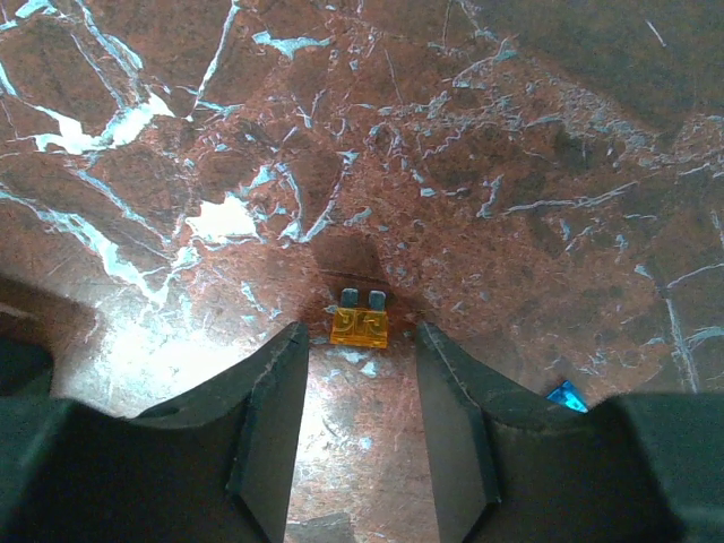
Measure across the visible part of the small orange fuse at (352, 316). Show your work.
True size ≈ 1.8 cm
Edge pixels: (334, 315), (386, 320)
Size in the image = √((386 - 334)² + (320 - 315)²) = 52 px
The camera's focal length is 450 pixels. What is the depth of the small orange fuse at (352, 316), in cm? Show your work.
Depth = focal length × true size / size in the image = 450 × 1.8 / 52 = 15.6 cm
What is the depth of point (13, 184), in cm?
13.6
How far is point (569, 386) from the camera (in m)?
0.159
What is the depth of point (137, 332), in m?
0.150
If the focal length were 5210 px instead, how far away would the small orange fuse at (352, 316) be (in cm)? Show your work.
Depth = focal length × true size / size in the image = 5210 × 1.8 / 52 = 180.3 cm
